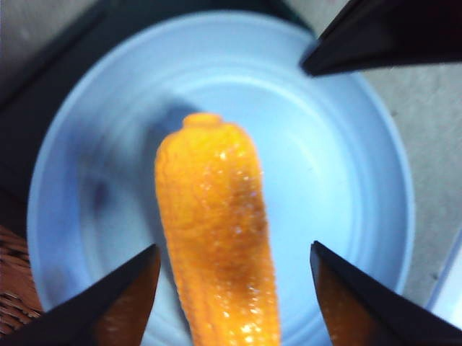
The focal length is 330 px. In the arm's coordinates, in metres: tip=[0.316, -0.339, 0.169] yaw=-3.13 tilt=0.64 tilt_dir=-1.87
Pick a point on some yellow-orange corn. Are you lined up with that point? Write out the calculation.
Yellow-orange corn: at (216, 231)
Where the gripper would land if it went straight down: (223, 252)
Offset right in the image ≈ -0.004 m
Offset up in the image ≈ 0.009 m
Image right, in the arm's axes = (cos(yaw), sin(yaw)) = (cos(-3.13), sin(-3.13)) = (-1.000, -0.012)
Image up, in the arm's axes = (-sin(yaw), cos(yaw)) = (0.012, -1.000)
Move = offset right × image right + offset up × image up = -0.004 × (-1.000, -0.012) + 0.009 × (0.012, -1.000) = (0.004, -0.009) m
Goal = tip + move = (0.316, -0.339) + (0.004, -0.009) = (0.320, -0.348) m
Length of the move = √(0.004² + (-0.009)²) = 0.010 m
Lined up (within 0.02 m)? 0.010 < 0.02, so yes
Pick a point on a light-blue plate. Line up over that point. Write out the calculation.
Light-blue plate: at (339, 179)
Where the gripper would land if it went straight down: (223, 252)
Offset right in the image ≈ 0.114 m
Offset up in the image ≈ 0.060 m
Image right, in the arm's axes = (cos(yaw), sin(yaw)) = (cos(-3.13), sin(-3.13)) = (-1.000, -0.012)
Image up, in the arm's axes = (-sin(yaw), cos(yaw)) = (0.012, -1.000)
Move = offset right × image right + offset up × image up = 0.114 × (-1.000, -0.012) + 0.060 × (0.012, -1.000) = (-0.113, -0.061) m
Goal = tip + move = (0.316, -0.339) + (-0.113, -0.061) = (0.203, -0.400) m
Length of the move = √((-0.113)² + (-0.061)²) = 0.128 m
Lined up already (within 0.02 m)? 0.128 ≥ 0.02, so no
